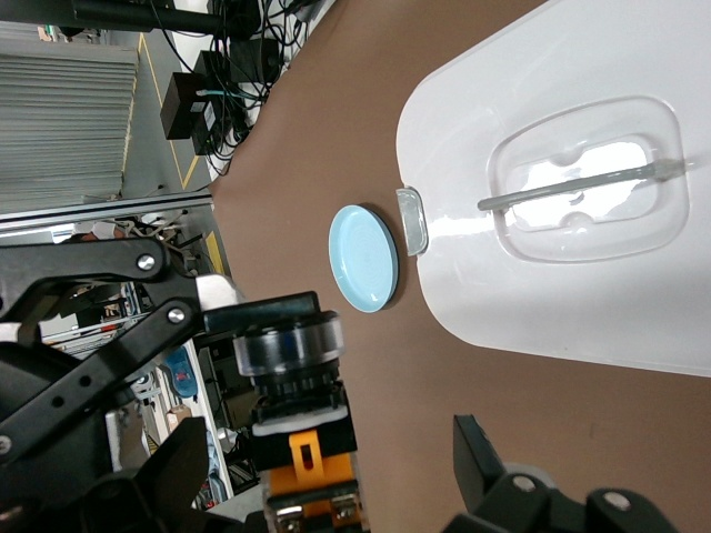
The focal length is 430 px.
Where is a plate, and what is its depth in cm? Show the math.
Position in the image: (361, 247)
Opposite edges: (353, 206), (374, 311)
Span in pixels = sqrt((374 - 353)**2 + (311 - 206)**2) = 107 px
Actual span ~ 17.9 cm
Depth = focal length * actual span / span in pixels = 430 * 17.9 / 107 = 71.9 cm
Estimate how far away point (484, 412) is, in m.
0.579
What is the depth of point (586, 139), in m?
0.266
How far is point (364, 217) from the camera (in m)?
0.692
